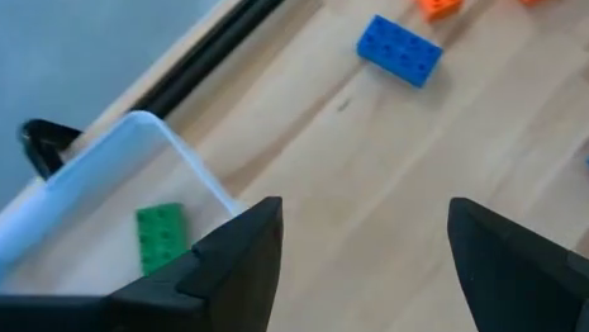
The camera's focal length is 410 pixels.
Input: Tell me how much farther the gripper must advance to line up with the green block @ (159, 236).
A) 97 millimetres
B) 176 millimetres
Output: B) 176 millimetres
Input: To get my fingers lined up with the green block @ (159, 236), which way and how far do I move sideways?
A) 147 millimetres left
B) 147 millimetres right
Output: A) 147 millimetres left
Input: As the gripper's camera sees it, which way, up or down, to aim at the green block @ (159, 236)?
A) up
B) down
Output: B) down
